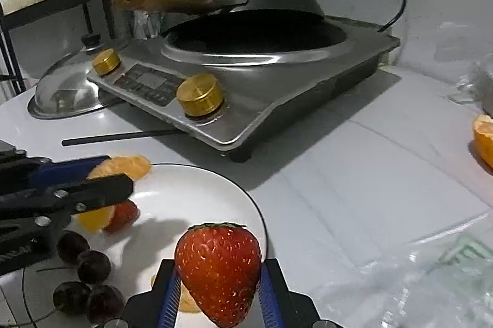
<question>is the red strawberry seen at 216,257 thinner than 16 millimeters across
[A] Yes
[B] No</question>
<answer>B</answer>
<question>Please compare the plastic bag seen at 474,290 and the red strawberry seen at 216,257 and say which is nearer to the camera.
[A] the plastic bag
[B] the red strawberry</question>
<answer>B</answer>
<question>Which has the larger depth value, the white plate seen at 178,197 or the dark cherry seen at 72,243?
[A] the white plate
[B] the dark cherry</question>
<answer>A</answer>
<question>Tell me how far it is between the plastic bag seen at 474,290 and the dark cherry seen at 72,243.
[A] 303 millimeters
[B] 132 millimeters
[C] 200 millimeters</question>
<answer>A</answer>
